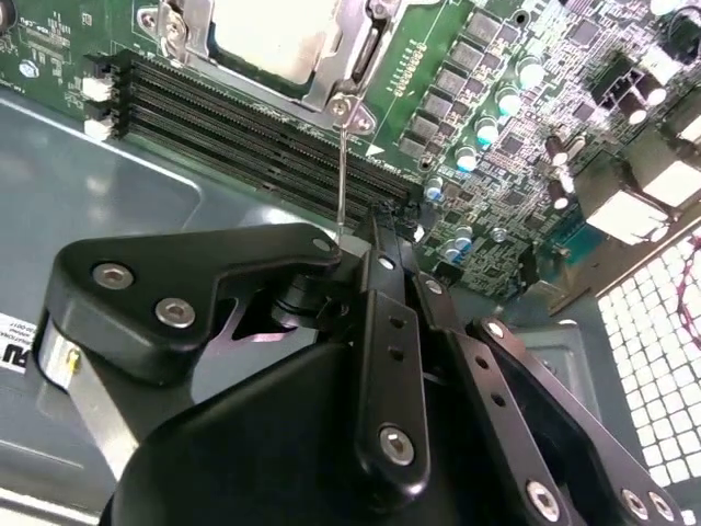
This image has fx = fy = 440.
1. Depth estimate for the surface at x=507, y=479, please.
About 65 mm.
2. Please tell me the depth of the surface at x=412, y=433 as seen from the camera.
About 66 mm.
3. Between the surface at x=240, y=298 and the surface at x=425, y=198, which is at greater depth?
The surface at x=425, y=198.
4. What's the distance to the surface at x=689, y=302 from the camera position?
About 141 mm.
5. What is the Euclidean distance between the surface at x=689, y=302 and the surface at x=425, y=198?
About 104 mm.
